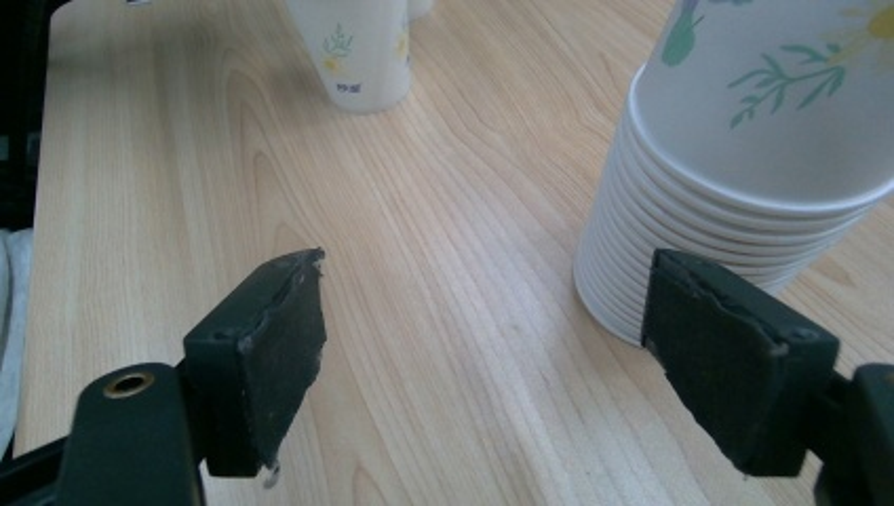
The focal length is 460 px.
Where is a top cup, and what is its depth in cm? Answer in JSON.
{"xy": [764, 89], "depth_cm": 9.3}
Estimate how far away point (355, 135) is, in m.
0.27
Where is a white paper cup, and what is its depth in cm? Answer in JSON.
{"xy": [355, 34], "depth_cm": 23.8}
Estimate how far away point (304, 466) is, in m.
0.17
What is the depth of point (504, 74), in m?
0.29
